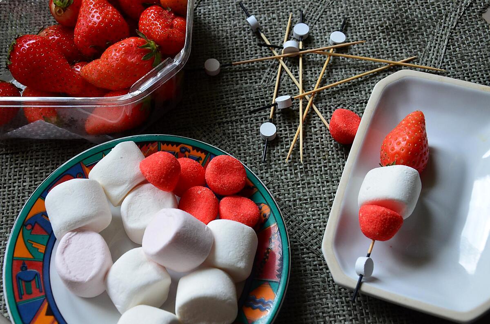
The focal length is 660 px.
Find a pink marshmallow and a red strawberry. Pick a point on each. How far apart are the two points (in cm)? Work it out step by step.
Pink marshmallow: at (83, 262), depth: about 29.4 cm
Red strawberry: at (122, 63), depth: about 32.1 cm
Gap in the image plane: about 9.4 cm
Depth gap = 32.1 - 29.4 = 2.7 cm
Straight-line distance = sqrt(gap in the image plane^2 + depth gap^2) = sqrt(9.4^2 + 2.7^2) = 9.8 cm
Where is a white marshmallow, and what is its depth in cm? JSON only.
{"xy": [177, 240], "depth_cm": 28.7}
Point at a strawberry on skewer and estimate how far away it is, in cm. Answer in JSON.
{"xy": [391, 187], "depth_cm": 30.4}
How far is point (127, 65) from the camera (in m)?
0.321
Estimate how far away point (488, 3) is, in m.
0.393
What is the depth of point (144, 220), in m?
0.306
